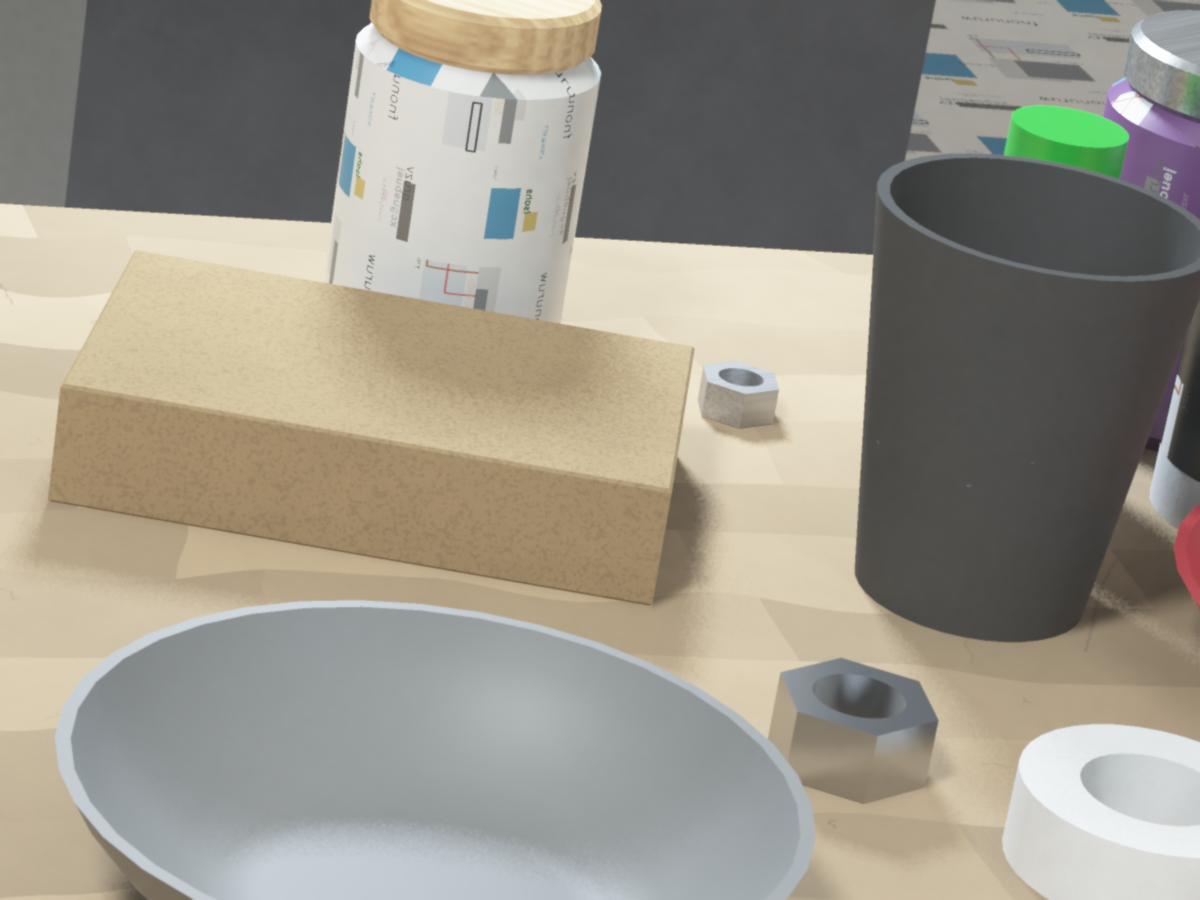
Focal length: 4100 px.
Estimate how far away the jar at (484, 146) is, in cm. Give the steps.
True span ~ 6.2 cm
Edges: (345, 124), (585, 163)
Apparent span = sqrt((585 - 345)**2 + (163 - 124)**2) = 243 px
Depth = focal length * true span / apparent span = 4100 * 6.2 / 243 = 104.6 cm
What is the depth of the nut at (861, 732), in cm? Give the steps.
True span ~ 3.6 cm
Edges: (772, 714), (932, 747)
Apparent span = sqrt((932 - 772)**2 + (747 - 714)**2) = 163 px
Depth = focal length * true span / apparent span = 4100 * 3.6 / 163 = 90.6 cm
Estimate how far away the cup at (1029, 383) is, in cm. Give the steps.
True span ~ 11.9 cm
Edges: (1014, 641), (1043, 160)
Apparent span = sqrt((1043 - 1014)**2 + (641 - 160)**2) = 482 px
Depth = focal length * true span / apparent span = 4100 * 11.9 / 482 = 101.2 cm
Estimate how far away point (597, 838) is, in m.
0.843
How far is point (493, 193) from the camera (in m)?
1.041
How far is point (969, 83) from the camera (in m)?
3.604
